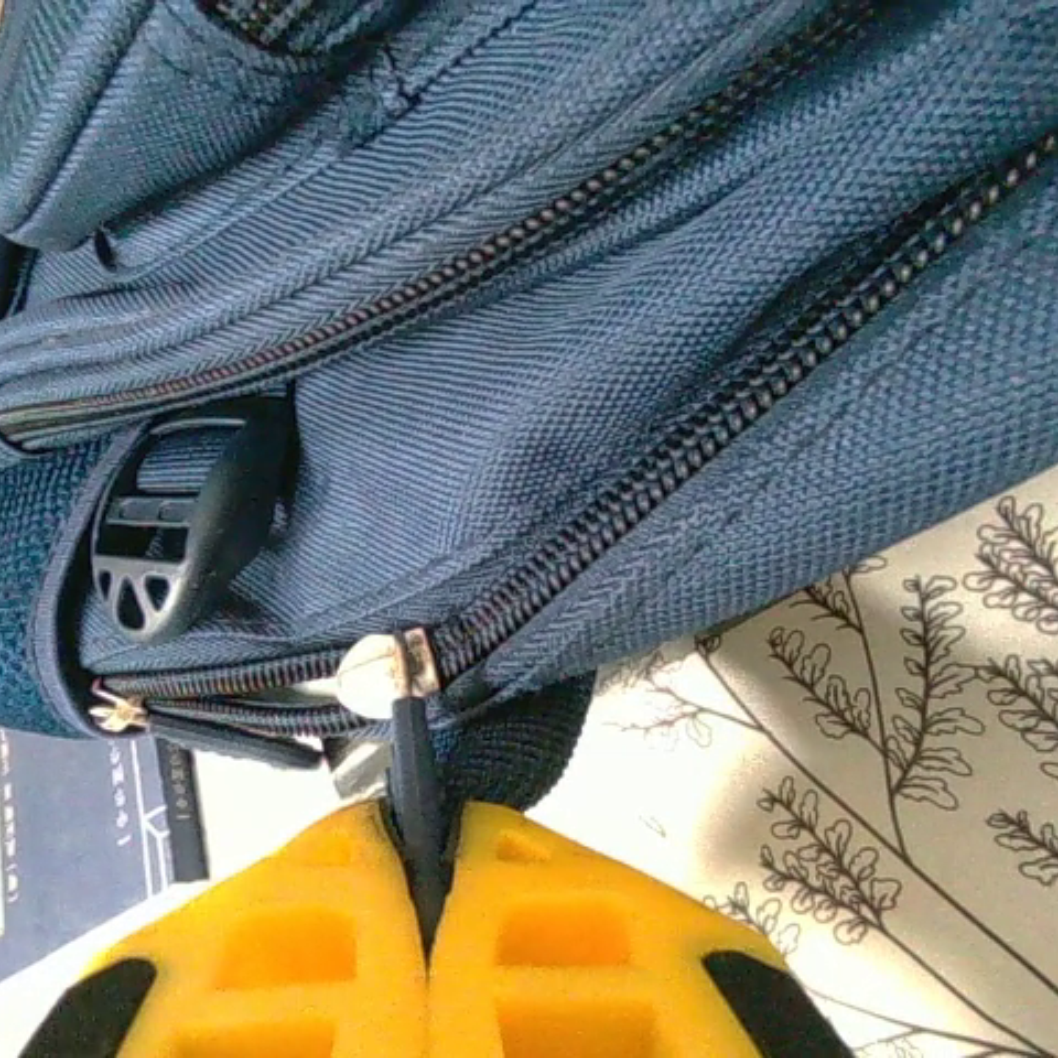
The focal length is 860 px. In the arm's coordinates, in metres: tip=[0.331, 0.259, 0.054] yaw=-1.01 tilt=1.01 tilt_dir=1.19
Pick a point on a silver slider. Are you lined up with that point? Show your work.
Silver slider: at (384, 668)
Spot straight below the gripper: (626, 840)
Offset right in the image ≈ -0.002 m
Offset up in the image ≈ 0.020 m
Image right, in the arm's axes = (cos(yaw), sin(yaw)) = (cos(-1.01), sin(-1.01)) = (0.532, -0.847)
Image up, in the arm's axes = (-sin(yaw), cos(yaw)) = (0.847, 0.532)
Move = offset right × image right + offset up × image up = -0.002 × (0.532, -0.847) + 0.020 × (0.847, 0.532) = (0.016, 0.012) m
Goal = tip + move = (0.331, 0.259) + (0.016, 0.012) = (0.347, 0.271) m
Length of the move = √(0.016² + 0.012²) = 0.02000 m
Lined up (within 0.02 m)? 0.02000 ≥ 0.02, so no
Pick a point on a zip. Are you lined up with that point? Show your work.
Zip: at (677, 457)
Spot straight below the gripper: (626, 840)
Offset right in the image ≈ 0.032 m
Offset up in the image ≈ 0.038 m
Image right, in the arm's axes = (cos(yaw), sin(yaw)) = (cos(-1.01), sin(-1.01)) = (0.532, -0.847)
Image up, in the arm's axes = (-sin(yaw), cos(yaw)) = (0.847, 0.532)
Move = offset right × image right + offset up × image up = 0.032 × (0.532, -0.847) + 0.038 × (0.847, 0.532) = (0.049, -0.007) m
Goal = tip + move = (0.331, 0.259) + (0.049, -0.007) = (0.380, 0.252) m
Length of the move = √(0.049² + (-0.007)²) = 0.049 m
Lined up (within 0.02 m)? 0.049 ≥ 0.02, so no
